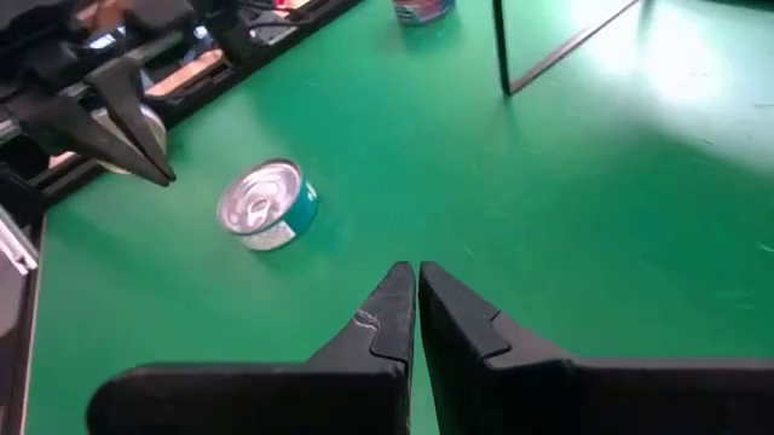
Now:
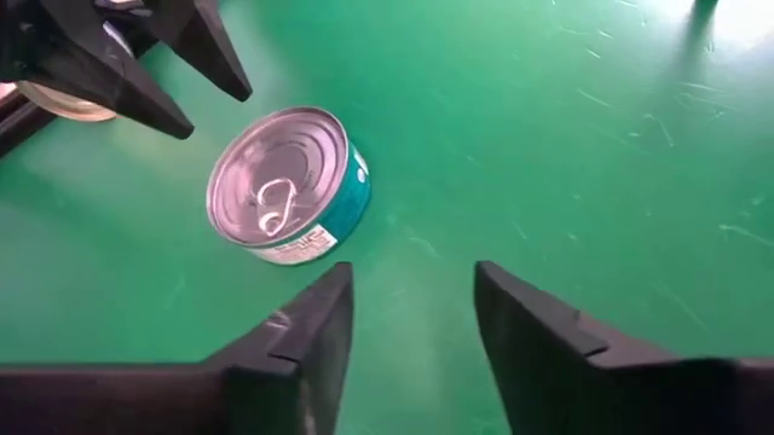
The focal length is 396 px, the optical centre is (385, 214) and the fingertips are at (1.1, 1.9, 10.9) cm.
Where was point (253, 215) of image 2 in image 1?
[245, 218]
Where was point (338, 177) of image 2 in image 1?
[295, 195]
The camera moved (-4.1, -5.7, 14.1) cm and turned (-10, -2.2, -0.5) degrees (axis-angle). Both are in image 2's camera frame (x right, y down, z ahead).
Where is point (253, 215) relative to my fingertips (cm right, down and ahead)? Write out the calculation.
Same point in image 1: (245, 218)
Lens distortion: small
With the camera's turn undone = (245, 218) rotated by (10, 2.2, 0.5) degrees = (260, 148)
Parallax in y = 148 - 215 = -67 px
Pixels from centre = 148 - 214 = -66 px
Depth = (focal length * move down - pixels from centre * move ahead) / parallax = (396 * (-5.7) - (-66) * 14.1) / (-67) = (-2257.2 - (-930.6)) / (-67) = -1326.6 / (-67) = 19.8 cm
Right of the camera = (x - centre x) * depth / focal length = (253 - 385) * 19.8 / 396 = -6.6 cm
Down from the camera = (y - centre y) * depth / focal length = (215 - 214) * 19.8 / 396 = 0.1 cm
From the fingertips = (right, down, depth) - fingertips = (-6.6, 0.1, 19.8) - (1.1, 1.9, 10.9) = (-7.7, -1.8, 8.9) cm
If I closed now, would that point be between the fingertips? no
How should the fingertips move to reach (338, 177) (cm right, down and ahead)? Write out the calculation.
Same point in image 1: (295, 195)
Lens distortion: small
With the camera's turn undone = (295, 195) rotated by (10, 2.2, 0.5) degrees = (309, 124)
Parallax in y = 124 - 177 = -53 px
Pixels from centre = 124 - 214 = -90 px
Depth = (focal length * move down - pixels from centre * move ahead) / parallax = (396 * (-5.7) - (-90) * 14.1) / (-53) = (-2257.2 - (-1269)) / (-53) = -988.2 / (-53) = 18.6 cm
Right of the camera = (x - centre x) * depth / focal length = (338 - 385) * 18.6 / 396 = -2.2 cm
Down from the camera = (y - centre y) * depth / focal length = (177 - 214) * 18.6 / 396 = -1.7 cm
From the fingertips = (right, down, depth) - fingertips = (-2.2, -1.7, 18.6) - (1.1, 1.9, 10.9) = (-3.3, -3.6, 7.7) cm
If I closed now, would that point be between the fingertips? no
